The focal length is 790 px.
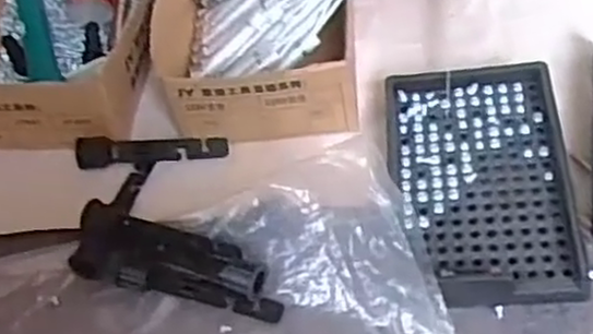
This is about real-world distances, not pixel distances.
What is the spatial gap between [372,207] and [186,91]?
0.13m

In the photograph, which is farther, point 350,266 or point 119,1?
point 119,1

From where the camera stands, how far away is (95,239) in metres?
0.40

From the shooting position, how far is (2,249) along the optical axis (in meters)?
0.39

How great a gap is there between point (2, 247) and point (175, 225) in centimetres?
8.6

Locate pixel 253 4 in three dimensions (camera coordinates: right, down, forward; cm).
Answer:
(-2.6, -9.8, 47.1)

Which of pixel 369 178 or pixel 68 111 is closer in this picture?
pixel 369 178

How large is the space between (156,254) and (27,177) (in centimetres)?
12.5

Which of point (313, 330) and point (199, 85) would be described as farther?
point (199, 85)

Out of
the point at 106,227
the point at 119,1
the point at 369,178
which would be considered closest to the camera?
the point at 369,178

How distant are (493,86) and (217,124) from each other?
0.15 m

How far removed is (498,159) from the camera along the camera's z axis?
0.41 meters

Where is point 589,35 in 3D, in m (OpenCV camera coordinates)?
(0.176, -0.079, 0.470)

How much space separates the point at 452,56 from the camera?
1.577 ft

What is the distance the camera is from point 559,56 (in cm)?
46.2

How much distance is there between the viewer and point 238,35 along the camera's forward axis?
1.515 ft

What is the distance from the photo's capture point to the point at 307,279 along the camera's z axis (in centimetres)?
37.8

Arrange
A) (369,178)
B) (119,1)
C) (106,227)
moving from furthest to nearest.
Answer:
(119,1) → (106,227) → (369,178)

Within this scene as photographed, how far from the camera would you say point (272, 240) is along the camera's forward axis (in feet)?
1.27

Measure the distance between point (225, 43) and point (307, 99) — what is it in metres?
0.08

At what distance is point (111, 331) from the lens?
0.38 metres

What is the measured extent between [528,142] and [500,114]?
0.03 m

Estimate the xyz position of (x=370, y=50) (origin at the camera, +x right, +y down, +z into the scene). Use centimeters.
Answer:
(4.6, -7.3, 48.9)
